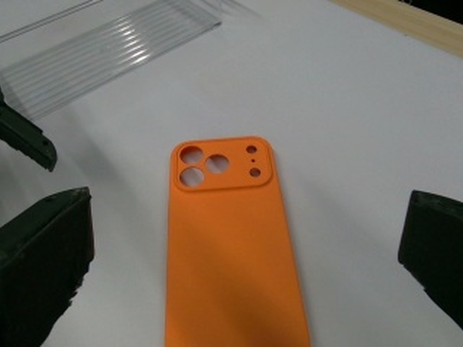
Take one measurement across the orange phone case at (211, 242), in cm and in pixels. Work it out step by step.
True size: about 7.4 cm
Edges: (168, 242), (290, 242)
Apparent size = 290 - 168 = 122 px
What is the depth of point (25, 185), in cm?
24.2
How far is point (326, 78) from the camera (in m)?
0.286
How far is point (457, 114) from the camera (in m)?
0.249
